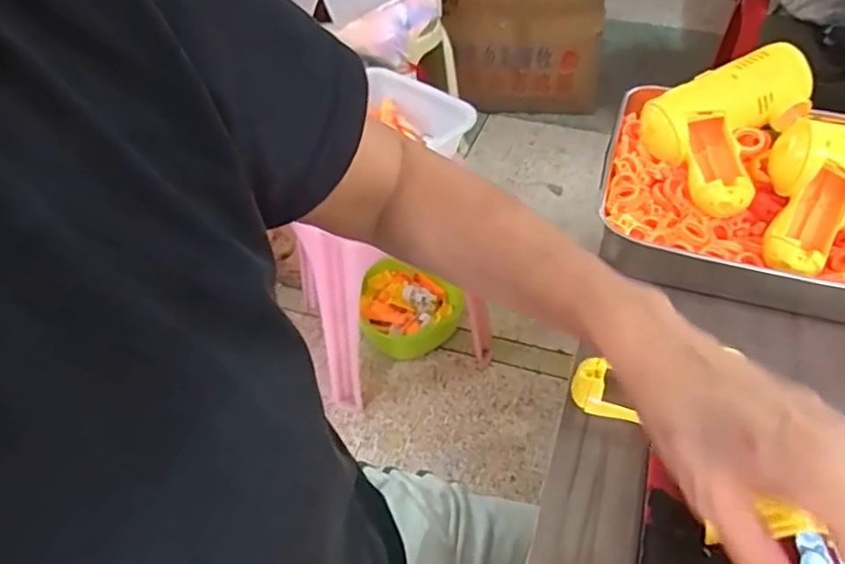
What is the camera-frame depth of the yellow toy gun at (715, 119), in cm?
48.7
